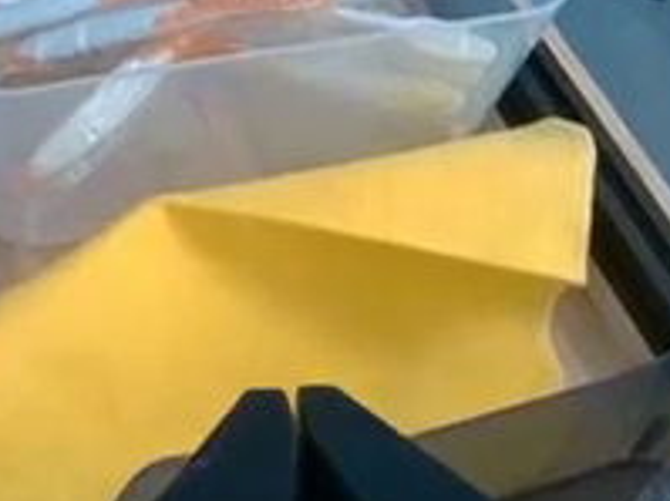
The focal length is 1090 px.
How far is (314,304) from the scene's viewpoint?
1.089 feet

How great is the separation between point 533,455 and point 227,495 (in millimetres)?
244

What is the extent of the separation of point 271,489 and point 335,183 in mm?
254

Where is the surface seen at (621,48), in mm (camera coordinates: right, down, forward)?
(450, -324, 1810)

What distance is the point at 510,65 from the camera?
36.3 centimetres

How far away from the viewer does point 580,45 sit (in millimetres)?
1797

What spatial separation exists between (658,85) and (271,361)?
61.68 inches

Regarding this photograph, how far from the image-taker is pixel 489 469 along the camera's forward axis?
305mm

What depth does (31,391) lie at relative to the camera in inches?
11.17

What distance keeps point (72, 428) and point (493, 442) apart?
0.370 feet

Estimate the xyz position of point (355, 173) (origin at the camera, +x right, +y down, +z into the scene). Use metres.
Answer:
(0.005, -0.024, 0.335)

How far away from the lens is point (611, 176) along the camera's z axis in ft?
1.267

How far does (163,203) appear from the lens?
0.318 meters

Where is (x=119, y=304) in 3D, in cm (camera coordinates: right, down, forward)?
(-6.1, 1.5, 30.3)

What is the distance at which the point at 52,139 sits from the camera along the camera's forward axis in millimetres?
336

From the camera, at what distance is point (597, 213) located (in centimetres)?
37.7
